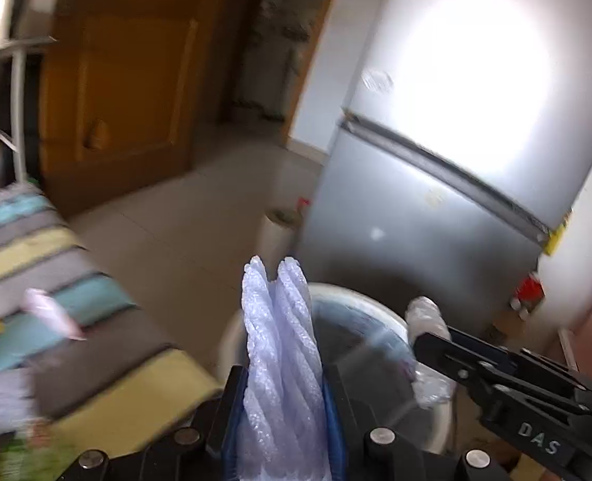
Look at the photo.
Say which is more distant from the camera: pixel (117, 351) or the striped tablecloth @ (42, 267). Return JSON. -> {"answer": "striped tablecloth @ (42, 267)"}
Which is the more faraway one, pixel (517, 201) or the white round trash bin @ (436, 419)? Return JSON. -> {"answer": "pixel (517, 201)"}
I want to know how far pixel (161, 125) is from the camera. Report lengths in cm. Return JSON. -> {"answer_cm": 129.7}
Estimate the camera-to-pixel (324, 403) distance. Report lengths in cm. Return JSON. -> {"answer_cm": 9.7}
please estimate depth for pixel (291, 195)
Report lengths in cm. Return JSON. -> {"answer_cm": 179.2}
